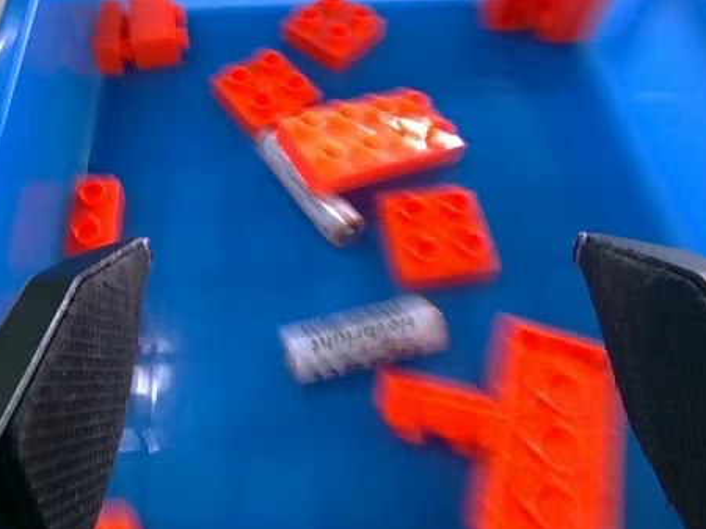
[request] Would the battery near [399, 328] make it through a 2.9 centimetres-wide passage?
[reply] yes
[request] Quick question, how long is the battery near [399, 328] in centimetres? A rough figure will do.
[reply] 5
